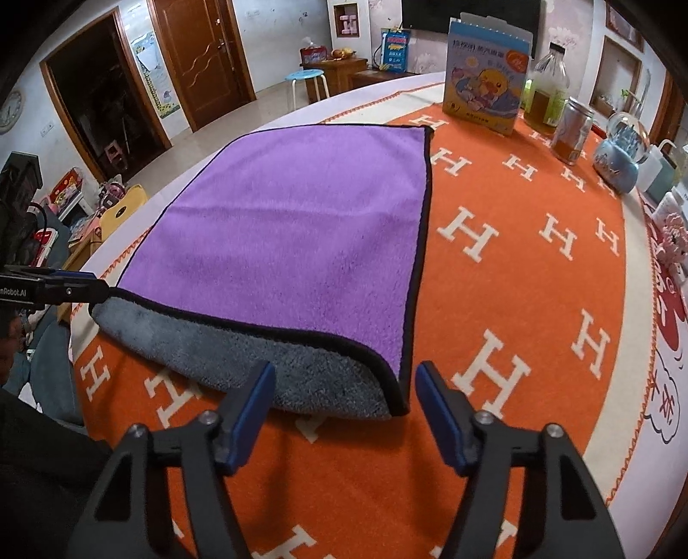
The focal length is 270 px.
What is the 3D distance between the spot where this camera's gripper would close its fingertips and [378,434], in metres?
0.05

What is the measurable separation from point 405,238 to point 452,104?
12.47 inches

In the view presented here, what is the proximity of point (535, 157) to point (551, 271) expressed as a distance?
0.754ft

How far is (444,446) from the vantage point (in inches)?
2.95

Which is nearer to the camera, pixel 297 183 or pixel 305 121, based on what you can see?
pixel 297 183

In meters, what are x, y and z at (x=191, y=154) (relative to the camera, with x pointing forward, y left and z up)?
(1.918, 1.450, 1.335)

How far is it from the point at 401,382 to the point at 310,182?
0.660ft

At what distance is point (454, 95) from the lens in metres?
0.30

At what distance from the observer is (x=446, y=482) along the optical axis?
0.12 metres

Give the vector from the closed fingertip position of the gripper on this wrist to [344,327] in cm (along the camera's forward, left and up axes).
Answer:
(3.9, 0.2, 1.6)

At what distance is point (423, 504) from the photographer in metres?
0.11

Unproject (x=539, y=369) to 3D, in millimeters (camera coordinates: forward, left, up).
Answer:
(143, -136, -52)

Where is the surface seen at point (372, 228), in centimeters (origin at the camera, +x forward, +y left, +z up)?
(20.6, -2.2, 5.3)

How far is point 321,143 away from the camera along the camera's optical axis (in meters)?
0.28

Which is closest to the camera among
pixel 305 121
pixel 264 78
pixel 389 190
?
pixel 389 190

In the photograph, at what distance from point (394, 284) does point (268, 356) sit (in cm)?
9.6

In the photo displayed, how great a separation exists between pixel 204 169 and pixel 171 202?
68mm

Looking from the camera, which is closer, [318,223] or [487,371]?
[487,371]

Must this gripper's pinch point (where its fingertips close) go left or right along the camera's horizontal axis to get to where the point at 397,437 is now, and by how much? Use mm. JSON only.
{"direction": "right", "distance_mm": 29}

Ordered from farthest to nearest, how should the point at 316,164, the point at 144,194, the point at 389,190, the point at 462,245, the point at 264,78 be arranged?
the point at 264,78, the point at 144,194, the point at 316,164, the point at 389,190, the point at 462,245

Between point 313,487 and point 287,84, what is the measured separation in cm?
399.3

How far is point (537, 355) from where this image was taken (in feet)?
0.48

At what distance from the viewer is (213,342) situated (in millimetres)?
151

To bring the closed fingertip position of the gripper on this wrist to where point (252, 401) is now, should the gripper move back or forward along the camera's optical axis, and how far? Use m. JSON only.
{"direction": "back", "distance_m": 0.044}

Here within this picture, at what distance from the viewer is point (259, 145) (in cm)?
30.0

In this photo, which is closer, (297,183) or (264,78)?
(297,183)

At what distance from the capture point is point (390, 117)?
12.87 inches
